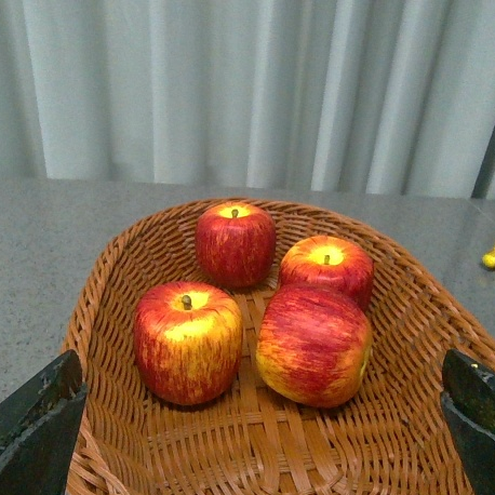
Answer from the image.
Query: Fingers open to 30 mm. Is the apple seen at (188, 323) too wide for them?
Result: yes
Query: which way does the apple move in the image to get to the wicker basket seen at (251, 454), up or down?
Result: down
